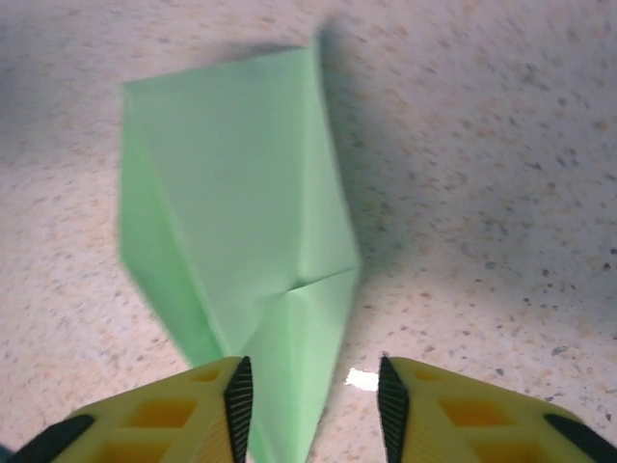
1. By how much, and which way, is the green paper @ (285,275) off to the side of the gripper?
left 1.3 centimeters
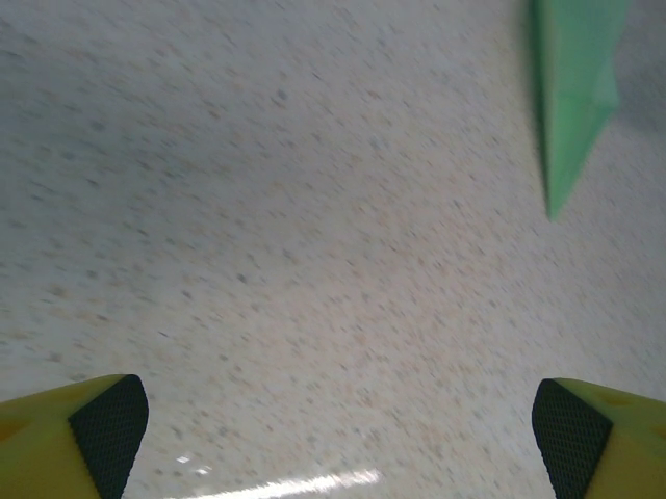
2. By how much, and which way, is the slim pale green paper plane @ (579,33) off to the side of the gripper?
right 19.3 centimeters
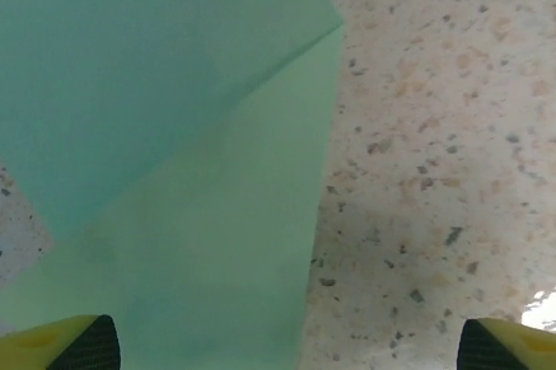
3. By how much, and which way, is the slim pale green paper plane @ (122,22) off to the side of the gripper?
left 4.6 centimeters
